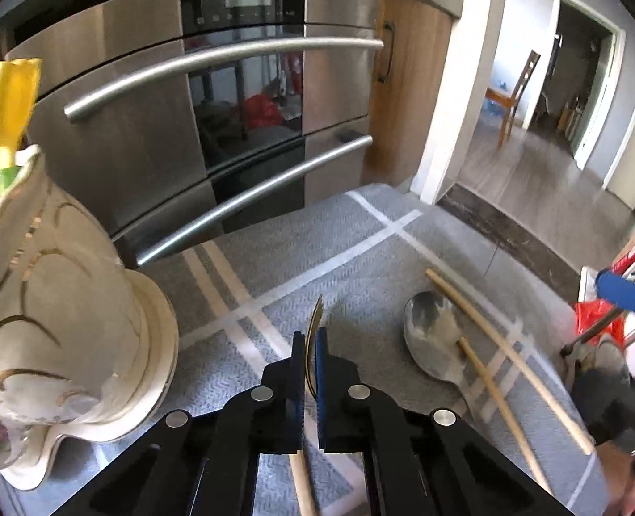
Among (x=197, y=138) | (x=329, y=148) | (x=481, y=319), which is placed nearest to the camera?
(x=481, y=319)

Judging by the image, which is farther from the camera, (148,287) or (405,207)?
(405,207)

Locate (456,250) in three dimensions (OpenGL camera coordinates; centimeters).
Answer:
(10.4, 0.6, -18.8)

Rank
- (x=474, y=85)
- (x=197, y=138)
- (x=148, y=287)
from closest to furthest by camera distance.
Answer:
(x=148, y=287) → (x=197, y=138) → (x=474, y=85)

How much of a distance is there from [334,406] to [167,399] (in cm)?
9.4

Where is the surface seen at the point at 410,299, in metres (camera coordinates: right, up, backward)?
(0.051, -0.023, -0.144)

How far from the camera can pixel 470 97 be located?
69.9cm

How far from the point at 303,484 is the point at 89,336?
10.6 cm

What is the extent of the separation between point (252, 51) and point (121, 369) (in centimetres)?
33.3

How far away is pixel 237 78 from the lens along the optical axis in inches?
11.87

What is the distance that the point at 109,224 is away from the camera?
0.914ft

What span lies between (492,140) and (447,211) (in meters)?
1.344

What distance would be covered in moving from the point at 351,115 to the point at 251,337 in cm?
52.3

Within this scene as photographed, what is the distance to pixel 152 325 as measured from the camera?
0.361ft

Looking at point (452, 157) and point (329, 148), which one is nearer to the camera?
point (329, 148)

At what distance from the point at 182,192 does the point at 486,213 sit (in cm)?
119.9

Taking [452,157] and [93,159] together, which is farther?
[452,157]

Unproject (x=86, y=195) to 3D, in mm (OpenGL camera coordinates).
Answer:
(-270, 79, -232)

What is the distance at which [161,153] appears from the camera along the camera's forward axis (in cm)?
28.8

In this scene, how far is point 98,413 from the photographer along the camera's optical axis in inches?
2.73

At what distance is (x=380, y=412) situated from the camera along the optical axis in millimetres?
68

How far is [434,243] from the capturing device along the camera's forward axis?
0.625 ft

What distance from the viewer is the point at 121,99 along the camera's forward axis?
205 millimetres
